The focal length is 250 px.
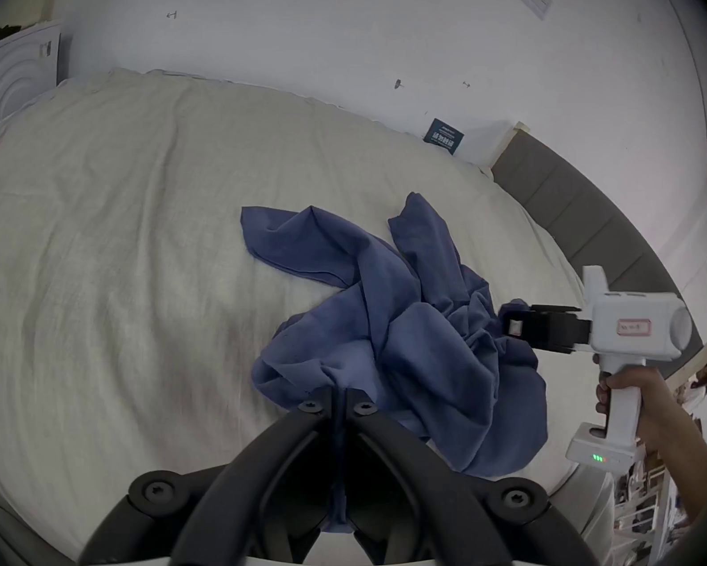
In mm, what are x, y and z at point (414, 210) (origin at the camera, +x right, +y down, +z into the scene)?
(82, -96, 324)

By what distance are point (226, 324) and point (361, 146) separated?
1.646ft

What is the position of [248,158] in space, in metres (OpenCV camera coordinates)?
(-0.151, -0.181, 0.317)

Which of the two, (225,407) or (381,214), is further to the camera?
(381,214)

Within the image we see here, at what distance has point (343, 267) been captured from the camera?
245mm

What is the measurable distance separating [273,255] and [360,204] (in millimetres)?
176

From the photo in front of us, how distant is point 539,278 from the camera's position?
0.49 meters

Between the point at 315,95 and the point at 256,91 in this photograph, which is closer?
the point at 256,91

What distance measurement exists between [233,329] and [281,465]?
0.14 meters

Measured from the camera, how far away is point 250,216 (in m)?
0.24

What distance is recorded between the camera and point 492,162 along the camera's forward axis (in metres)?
1.01

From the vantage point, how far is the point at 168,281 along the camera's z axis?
0.17 meters

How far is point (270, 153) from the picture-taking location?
0.35 metres

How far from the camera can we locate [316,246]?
243 millimetres

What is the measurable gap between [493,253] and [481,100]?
0.90m

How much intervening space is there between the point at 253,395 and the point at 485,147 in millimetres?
1361

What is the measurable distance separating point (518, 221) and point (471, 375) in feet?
2.33

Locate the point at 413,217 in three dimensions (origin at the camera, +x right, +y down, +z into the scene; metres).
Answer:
(0.080, -0.087, 0.324)

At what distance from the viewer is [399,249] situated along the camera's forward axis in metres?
0.31

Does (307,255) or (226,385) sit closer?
(226,385)

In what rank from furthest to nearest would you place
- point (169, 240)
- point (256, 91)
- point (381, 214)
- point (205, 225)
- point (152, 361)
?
point (256, 91) > point (381, 214) > point (205, 225) > point (169, 240) > point (152, 361)

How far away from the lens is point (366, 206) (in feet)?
1.17

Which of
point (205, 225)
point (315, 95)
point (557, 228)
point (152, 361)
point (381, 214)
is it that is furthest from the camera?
point (315, 95)
